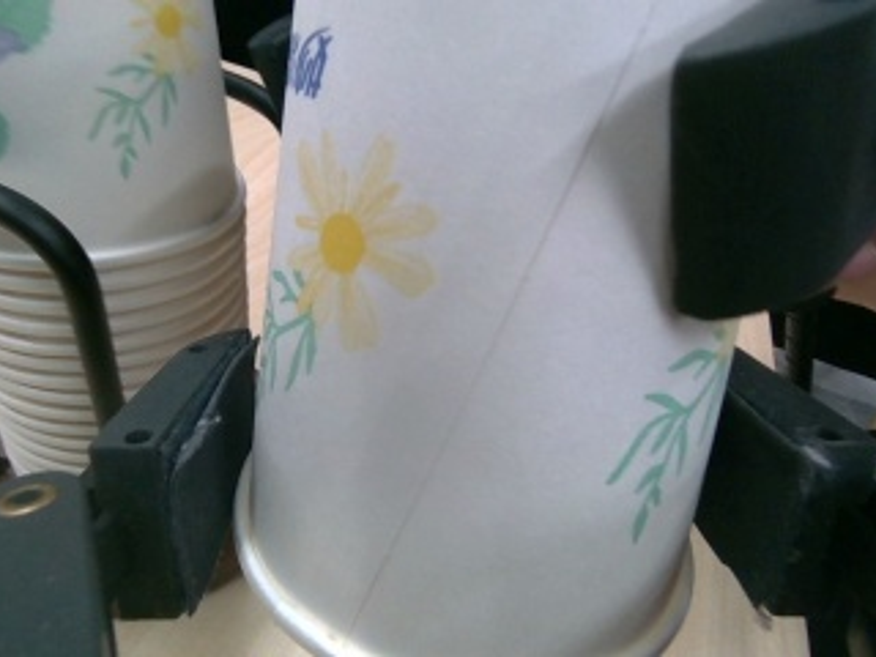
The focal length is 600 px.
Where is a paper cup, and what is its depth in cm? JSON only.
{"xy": [494, 379], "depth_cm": 5.0}
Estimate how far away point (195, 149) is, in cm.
12.3
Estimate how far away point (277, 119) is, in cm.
14.9
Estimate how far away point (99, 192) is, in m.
0.112
